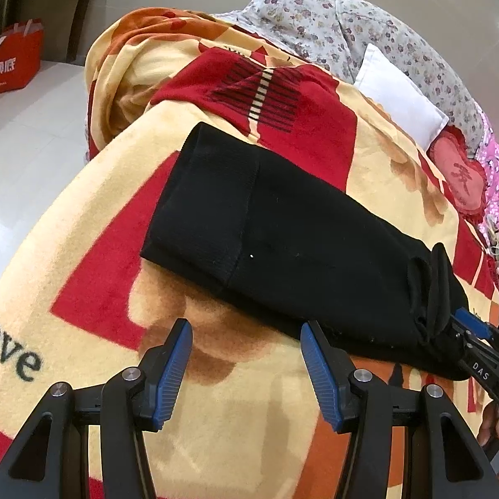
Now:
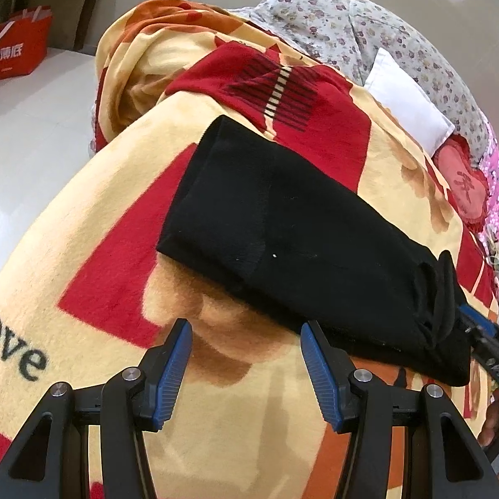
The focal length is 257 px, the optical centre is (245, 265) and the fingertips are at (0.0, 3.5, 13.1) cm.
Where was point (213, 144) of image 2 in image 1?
[193, 151]
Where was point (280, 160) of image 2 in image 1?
[263, 163]
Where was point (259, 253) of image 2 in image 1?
[236, 255]
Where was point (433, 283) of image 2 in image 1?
[426, 278]
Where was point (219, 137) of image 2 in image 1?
[199, 144]
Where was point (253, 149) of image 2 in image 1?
[235, 154]
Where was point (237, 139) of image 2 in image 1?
[218, 145]
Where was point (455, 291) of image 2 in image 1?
[451, 285]
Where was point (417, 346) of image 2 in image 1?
[412, 341]
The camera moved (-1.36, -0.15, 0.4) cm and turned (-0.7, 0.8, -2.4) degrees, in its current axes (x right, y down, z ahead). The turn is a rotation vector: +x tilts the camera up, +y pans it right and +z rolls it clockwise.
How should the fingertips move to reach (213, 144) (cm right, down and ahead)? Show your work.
In image 1: (193, 151)
Lens distortion: large, but it mostly cancels out here
With the camera's turn undone = (193, 151) rotated by (0.7, -0.8, 2.4) degrees = (194, 145)
Parallax in x = 194 - 213 = -19 px
Pixels from centre = 194 - 245 = -51 px
Depth = (focal length * move right - pixels from centre * move ahead) / parallax = (257 * (-1.36) - (-51) * 0.4) / (-19) = (-349.52 - (-20.4)) / (-19) = -329.12 / (-19) = 17.3 cm
Right of the camera: about -2.4 cm
Down from the camera: about -8.9 cm
From the fingertips = (right, down, depth) - fingertips = (-2.4, -8.9, 17.3) - (0.0, 3.5, 13.1) = (-2.4, -12.4, 4.2) cm
If I closed now, would that point be between the fingertips? no
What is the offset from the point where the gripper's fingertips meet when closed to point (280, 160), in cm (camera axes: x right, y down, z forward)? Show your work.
In image 1: (263, 163)
Lens distortion: too large to triangulate
Depth by eye: about 18.3 cm
Right of the camera: about 2.7 cm
Down from the camera: about -8.0 cm
From the fingertips = (right, down, depth) - fingertips = (2.7, -8.0, 18.3) - (0.0, 3.5, 13.1) = (2.7, -11.5, 5.2) cm
If I closed now, would that point be between the fingertips? no
